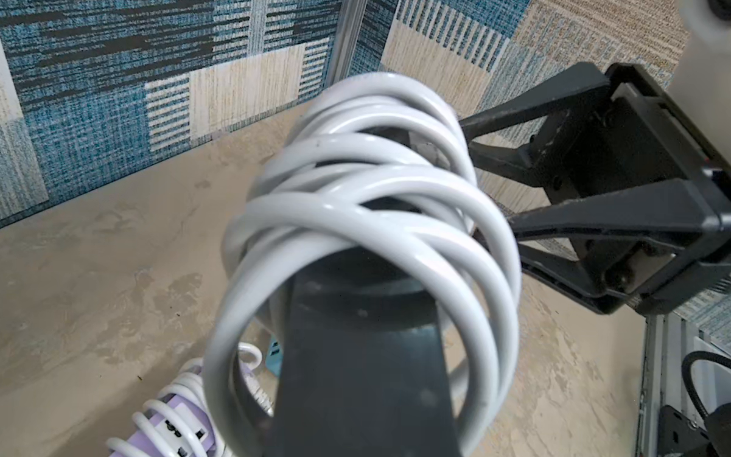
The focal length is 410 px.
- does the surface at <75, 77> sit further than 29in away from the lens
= nope
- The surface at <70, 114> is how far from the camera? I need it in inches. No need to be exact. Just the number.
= 18
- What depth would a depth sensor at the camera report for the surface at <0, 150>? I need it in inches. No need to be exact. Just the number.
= 16
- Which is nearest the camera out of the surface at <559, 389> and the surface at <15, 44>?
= surface at <15, 44>
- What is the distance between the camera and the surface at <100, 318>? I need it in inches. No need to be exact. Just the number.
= 16
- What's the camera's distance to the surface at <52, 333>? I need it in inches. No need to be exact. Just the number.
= 15
